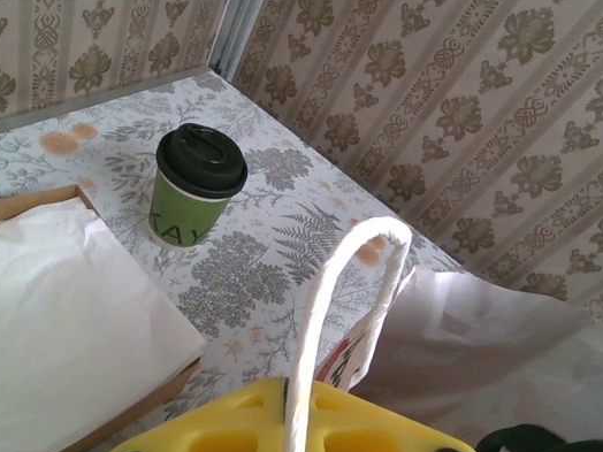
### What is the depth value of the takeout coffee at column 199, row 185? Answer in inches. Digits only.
15.8

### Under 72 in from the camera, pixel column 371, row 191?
yes

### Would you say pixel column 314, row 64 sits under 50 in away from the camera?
yes

